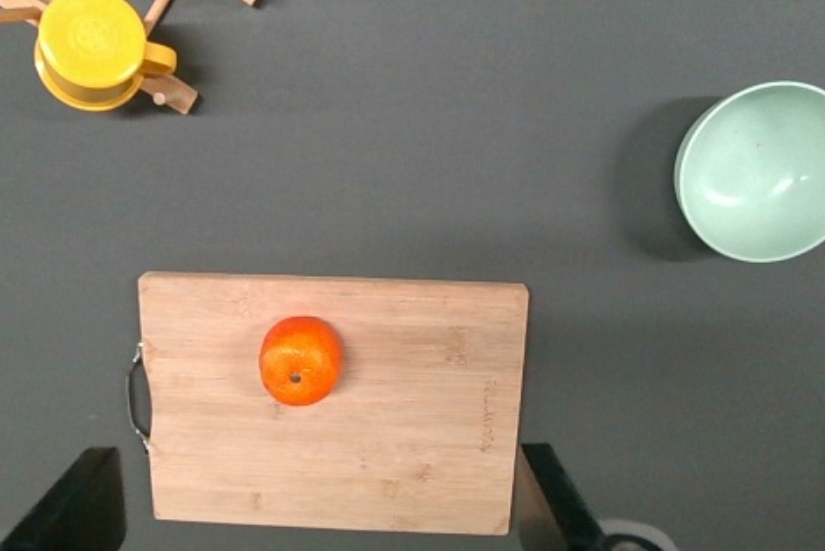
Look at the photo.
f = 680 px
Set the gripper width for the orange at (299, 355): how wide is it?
around 6.4 centimeters
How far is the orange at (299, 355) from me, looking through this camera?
around 53.0 centimeters
